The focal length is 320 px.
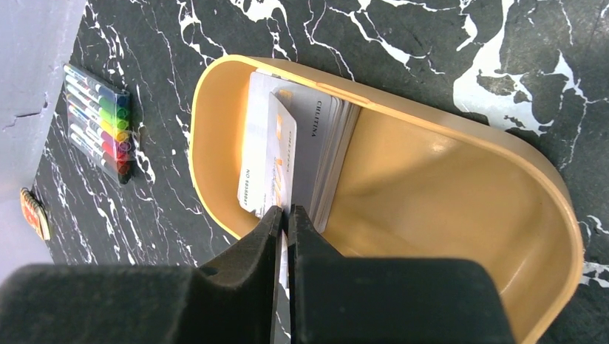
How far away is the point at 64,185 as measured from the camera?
52.3cm

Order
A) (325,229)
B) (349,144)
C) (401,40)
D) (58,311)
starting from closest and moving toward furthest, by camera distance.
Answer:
(58,311), (401,40), (349,144), (325,229)

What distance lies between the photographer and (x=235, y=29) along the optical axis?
214 mm

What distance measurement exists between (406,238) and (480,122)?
67 mm

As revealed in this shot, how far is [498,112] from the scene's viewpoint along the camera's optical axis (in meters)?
0.134

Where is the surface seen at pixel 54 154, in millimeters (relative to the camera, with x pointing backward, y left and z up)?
(-519, 412, 29)

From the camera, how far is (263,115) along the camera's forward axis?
17.5cm

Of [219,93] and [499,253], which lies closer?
[499,253]

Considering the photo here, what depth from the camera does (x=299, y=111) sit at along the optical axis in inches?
6.26

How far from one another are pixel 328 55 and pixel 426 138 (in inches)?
2.76

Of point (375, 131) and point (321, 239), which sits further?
point (375, 131)

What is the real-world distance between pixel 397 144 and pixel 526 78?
5.8 centimetres

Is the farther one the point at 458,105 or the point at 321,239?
the point at 458,105

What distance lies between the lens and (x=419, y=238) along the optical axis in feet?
0.535

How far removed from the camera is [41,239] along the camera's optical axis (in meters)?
0.728

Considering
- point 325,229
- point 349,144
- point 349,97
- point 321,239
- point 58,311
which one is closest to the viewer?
point 58,311

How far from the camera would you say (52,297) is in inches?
1.20

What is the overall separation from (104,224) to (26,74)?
8.46 inches

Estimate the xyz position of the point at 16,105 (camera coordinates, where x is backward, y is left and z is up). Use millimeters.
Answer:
(-437, 399, 93)

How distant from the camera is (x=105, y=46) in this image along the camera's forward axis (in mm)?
330

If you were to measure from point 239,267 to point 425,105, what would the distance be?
0.342 ft

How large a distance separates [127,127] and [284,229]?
269 millimetres

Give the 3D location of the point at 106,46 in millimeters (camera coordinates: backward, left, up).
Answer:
(-328, 205, 130)
